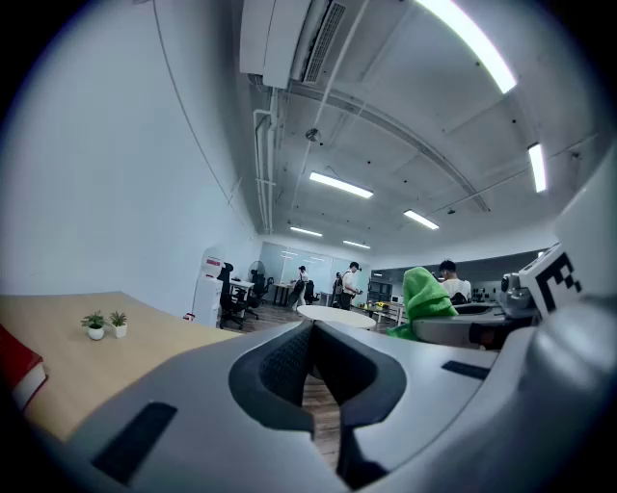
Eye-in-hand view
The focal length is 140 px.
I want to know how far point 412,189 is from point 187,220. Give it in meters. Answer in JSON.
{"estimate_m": 4.6}
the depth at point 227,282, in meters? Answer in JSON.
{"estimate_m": 2.5}
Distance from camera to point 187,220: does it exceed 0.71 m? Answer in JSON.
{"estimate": true}
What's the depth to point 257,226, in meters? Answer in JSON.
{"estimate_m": 5.4}
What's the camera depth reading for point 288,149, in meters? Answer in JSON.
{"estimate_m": 2.9}
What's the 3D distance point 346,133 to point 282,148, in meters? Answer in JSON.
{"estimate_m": 1.5}
